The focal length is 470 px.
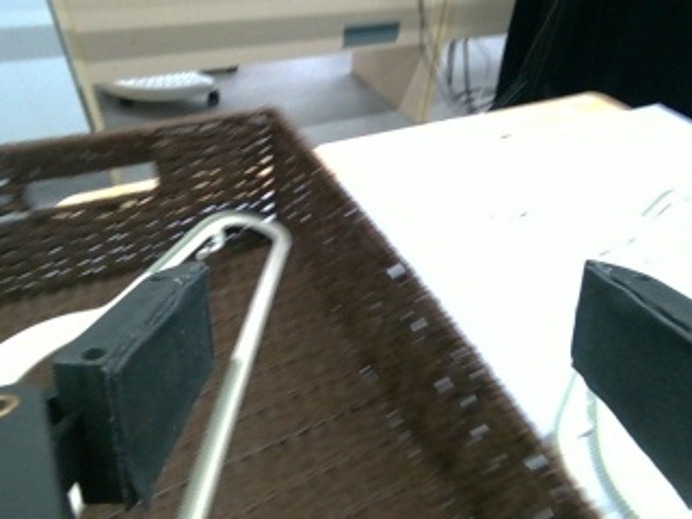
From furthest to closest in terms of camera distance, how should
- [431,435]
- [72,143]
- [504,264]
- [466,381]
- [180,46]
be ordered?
[180,46] > [504,264] > [72,143] > [431,435] > [466,381]

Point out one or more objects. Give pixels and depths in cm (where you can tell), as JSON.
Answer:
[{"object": "hanger", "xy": [251, 327]}, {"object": "basket", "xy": [318, 217], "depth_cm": 31.5}]

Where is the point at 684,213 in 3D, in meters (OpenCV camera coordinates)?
(0.357, -0.049, 0.493)

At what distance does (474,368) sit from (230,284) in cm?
22.8

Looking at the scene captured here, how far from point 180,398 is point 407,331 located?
0.17 meters

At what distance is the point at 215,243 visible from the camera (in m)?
0.36

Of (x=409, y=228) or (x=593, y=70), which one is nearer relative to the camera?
(x=409, y=228)

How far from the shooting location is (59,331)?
0.808 feet

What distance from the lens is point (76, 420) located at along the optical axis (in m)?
0.06

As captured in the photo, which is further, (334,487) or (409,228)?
(409,228)

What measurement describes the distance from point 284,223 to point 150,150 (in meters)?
0.12

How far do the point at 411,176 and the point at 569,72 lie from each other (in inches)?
49.71

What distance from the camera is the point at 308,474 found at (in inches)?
10.35

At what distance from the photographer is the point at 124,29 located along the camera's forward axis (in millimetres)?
1229

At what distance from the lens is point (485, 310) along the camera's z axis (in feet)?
1.23

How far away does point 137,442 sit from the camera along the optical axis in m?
0.07

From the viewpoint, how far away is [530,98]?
1.59 m

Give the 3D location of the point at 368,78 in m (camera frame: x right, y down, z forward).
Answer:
(0.103, -0.817, 2.122)
